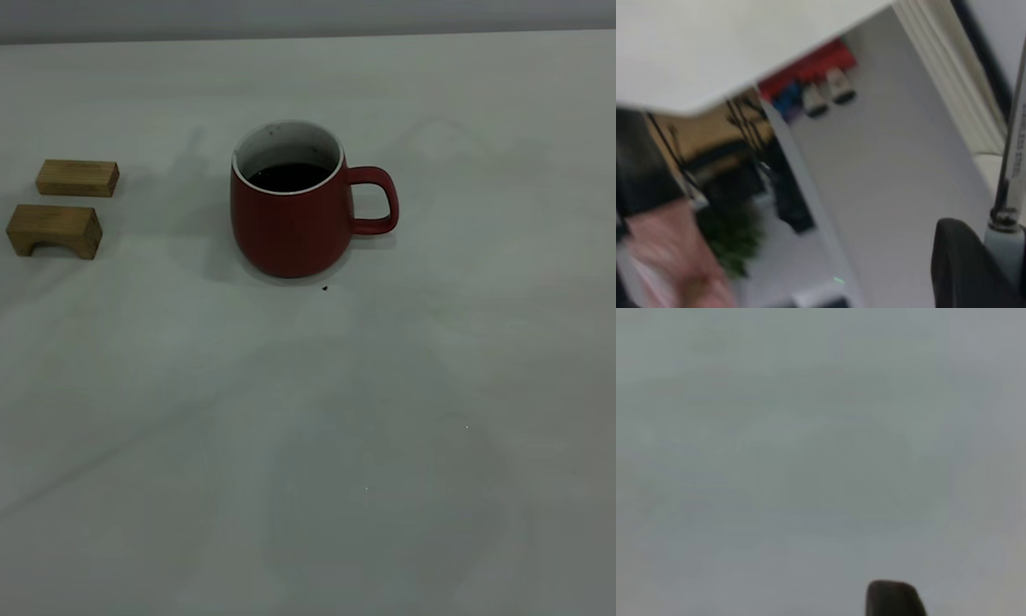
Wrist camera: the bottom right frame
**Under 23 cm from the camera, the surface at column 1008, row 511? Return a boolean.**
False

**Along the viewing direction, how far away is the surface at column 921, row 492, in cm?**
The depth is 42.9 cm.

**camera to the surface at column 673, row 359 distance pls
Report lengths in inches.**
About 17.9 in from the camera.

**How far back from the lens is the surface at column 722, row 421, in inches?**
Its depth is about 17.3 in.

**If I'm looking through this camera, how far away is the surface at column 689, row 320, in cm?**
46.8 cm, roughly.

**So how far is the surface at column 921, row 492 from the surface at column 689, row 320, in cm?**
I'd say 17.8 cm.

